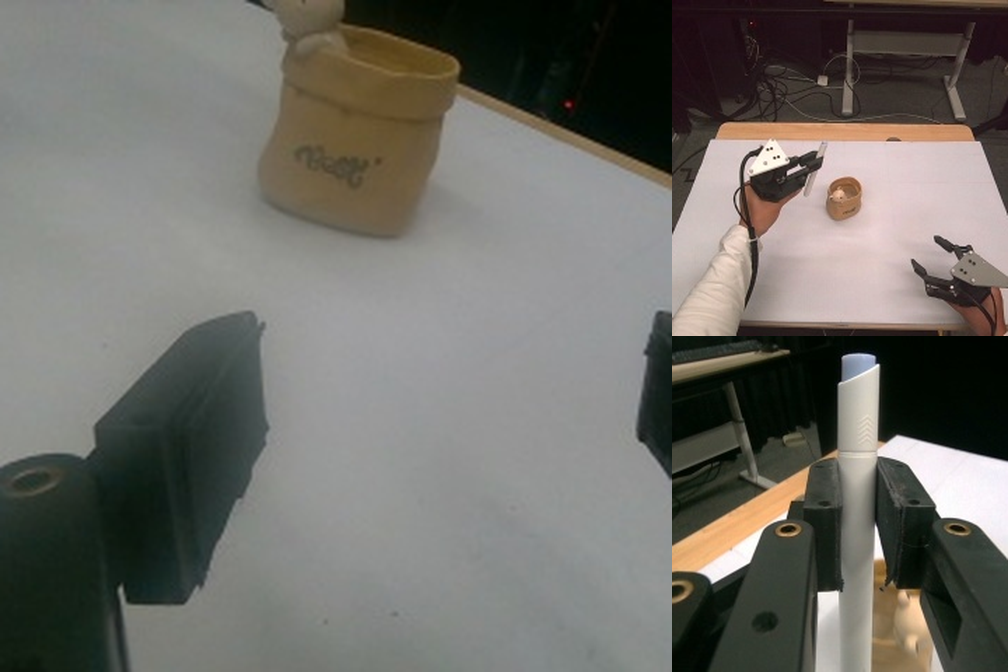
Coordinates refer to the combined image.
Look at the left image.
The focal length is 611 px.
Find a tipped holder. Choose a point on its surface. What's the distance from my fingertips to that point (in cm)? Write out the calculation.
Where the fingertips would meet: pixel (453, 370), depth ≈ 11.2 cm
Tipped holder: pixel (357, 133), depth ≈ 25.9 cm
Ahead = object depth - fingertip depth = 25.9 - 11.2 = 14.7 cm
Right of the fingertips ≈ -2.9 cm
Down from the fingertips ≈ -9.3 cm
Total distance = √(ahead² + right² + down²) = √(14.7² + (-2.9)² + (-9.3)²) = 17.6 cm
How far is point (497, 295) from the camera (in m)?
0.272
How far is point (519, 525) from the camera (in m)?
0.174
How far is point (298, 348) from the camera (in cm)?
21.6
